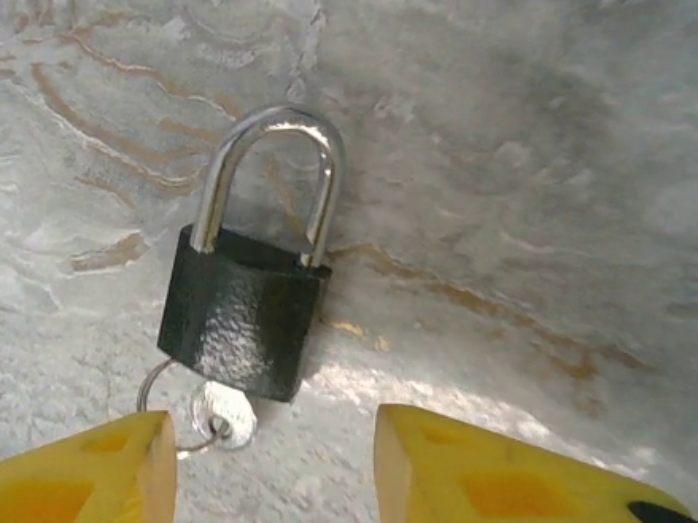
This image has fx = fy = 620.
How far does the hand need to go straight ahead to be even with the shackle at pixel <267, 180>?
It's 5 cm.
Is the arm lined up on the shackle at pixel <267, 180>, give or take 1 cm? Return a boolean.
false
